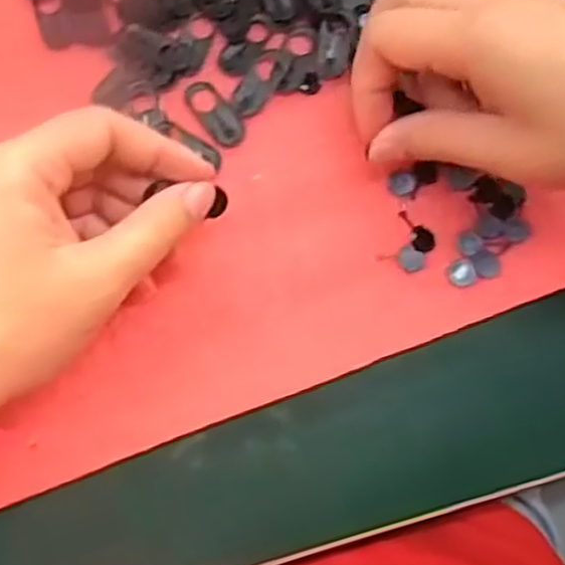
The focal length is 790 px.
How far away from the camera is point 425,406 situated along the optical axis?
1.243 feet

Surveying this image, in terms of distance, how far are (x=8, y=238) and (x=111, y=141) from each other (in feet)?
0.170

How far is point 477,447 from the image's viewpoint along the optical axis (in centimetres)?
37.1

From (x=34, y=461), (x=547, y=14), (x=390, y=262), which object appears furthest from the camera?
(x=390, y=262)

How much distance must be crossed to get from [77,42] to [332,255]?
139 mm

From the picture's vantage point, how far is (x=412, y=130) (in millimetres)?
301

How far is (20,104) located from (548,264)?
226 millimetres

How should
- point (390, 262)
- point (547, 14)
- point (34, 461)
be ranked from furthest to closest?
point (390, 262) → point (34, 461) → point (547, 14)

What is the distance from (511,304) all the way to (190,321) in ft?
0.419

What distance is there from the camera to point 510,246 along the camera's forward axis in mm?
335

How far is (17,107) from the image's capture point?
31.1 cm

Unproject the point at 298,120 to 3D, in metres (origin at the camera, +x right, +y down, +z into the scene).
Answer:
(0.007, -0.069, 0.331)

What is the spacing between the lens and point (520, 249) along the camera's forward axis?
336 mm

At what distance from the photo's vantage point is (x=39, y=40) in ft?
1.032

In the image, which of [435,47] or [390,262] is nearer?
[435,47]

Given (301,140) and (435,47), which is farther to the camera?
(301,140)

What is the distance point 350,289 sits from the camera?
31.9 cm

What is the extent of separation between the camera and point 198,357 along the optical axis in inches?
12.13

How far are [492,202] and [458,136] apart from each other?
2.14 inches

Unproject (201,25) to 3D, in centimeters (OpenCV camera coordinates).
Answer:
(-3.4, -11.0, 32.6)

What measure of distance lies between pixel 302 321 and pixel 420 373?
0.092 metres

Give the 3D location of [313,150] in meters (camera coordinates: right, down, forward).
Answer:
(0.013, -0.056, 0.330)
